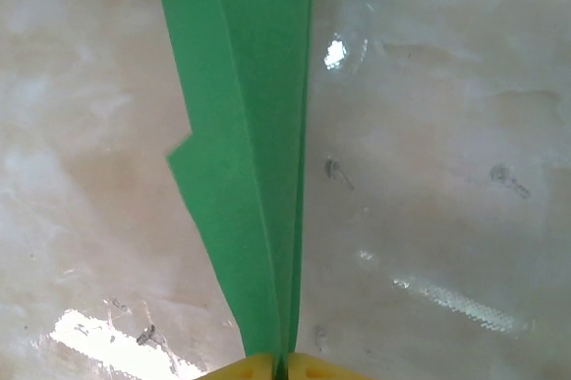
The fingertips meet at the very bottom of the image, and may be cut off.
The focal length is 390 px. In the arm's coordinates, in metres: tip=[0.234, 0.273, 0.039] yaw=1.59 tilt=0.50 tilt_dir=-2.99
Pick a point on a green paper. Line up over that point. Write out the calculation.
Green paper: at (227, 165)
Going straight down, the gripper lands at: (288, 338)
Offset right in the picture ≈ -0.019 m
Offset up in the picture ≈ 0.055 m
Picture right, in the arm's axes = (cos(yaw), sin(yaw)) = (cos(1.59), sin(1.59)) = (-0.019, 1.000)
Picture up, in the arm's axes = (-sin(yaw), cos(yaw)) = (-1.000, -0.019)
Move = offset right * picture right + offset up * picture up = -0.019 * (-0.019, 1.000) + 0.055 * (-1.000, -0.019) = (-0.055, -0.020) m
Goal = tip + move = (0.234, 0.273) + (-0.055, -0.020) = (0.179, 0.253) m
Distance to move = sqrt((-0.055)^2 + (-0.020)^2) = 0.059 m
Lined up to begin with (within 0.02 m)? 0.059 >= 0.02, so no
